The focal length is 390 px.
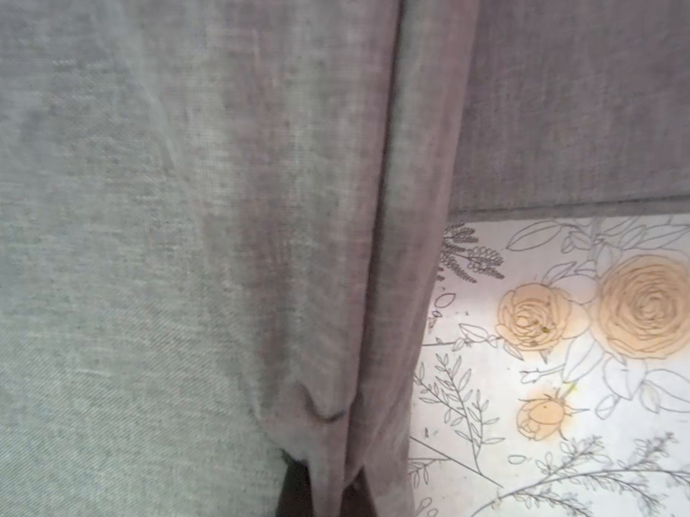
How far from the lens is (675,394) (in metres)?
0.16

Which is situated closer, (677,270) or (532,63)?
(532,63)

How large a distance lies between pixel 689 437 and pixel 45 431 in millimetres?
221

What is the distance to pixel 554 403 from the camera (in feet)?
0.53

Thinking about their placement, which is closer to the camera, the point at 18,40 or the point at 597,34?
the point at 18,40

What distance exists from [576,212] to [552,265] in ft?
0.07

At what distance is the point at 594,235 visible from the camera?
0.15 metres

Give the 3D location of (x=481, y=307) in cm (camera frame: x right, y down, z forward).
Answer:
(5.4, 1.9, 16.1)

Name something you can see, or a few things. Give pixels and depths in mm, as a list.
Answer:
- bag (12, 286): 86 mm

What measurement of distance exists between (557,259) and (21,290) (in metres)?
0.17

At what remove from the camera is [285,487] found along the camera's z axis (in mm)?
83

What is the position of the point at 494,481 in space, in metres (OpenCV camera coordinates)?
(0.063, 0.089, 0.169)

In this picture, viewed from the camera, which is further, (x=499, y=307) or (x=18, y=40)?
(x=499, y=307)

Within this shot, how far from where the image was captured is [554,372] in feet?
0.53

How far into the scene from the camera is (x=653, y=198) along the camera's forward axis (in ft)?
0.47

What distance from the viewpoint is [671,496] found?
0.536ft

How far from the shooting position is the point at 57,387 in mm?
89

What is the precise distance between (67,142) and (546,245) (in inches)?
6.16
